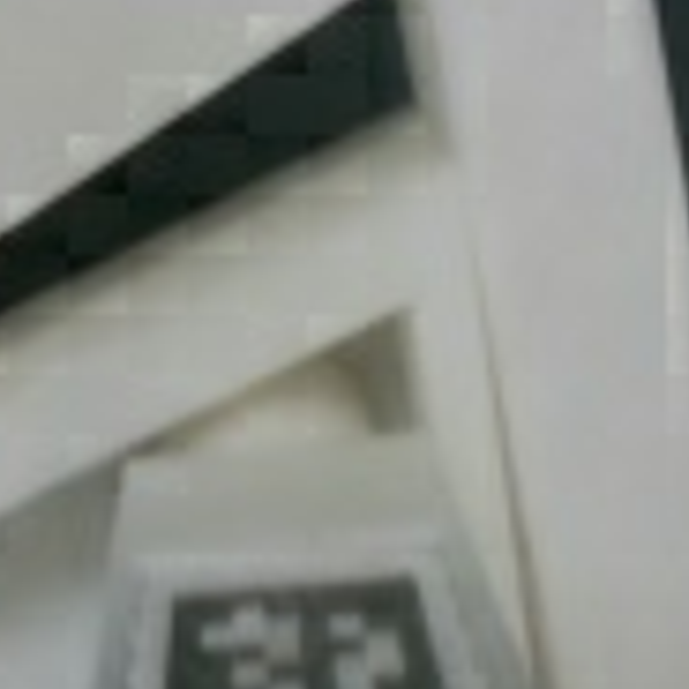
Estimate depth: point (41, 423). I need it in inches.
Approximately 4.4 in.
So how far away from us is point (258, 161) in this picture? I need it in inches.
Approximately 5.3 in.
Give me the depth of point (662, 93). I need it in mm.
Approximately 113 mm.
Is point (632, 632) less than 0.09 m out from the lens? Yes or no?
No.
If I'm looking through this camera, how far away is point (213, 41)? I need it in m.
Approximately 0.109 m.
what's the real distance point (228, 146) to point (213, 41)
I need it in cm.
Approximately 2.6 cm.
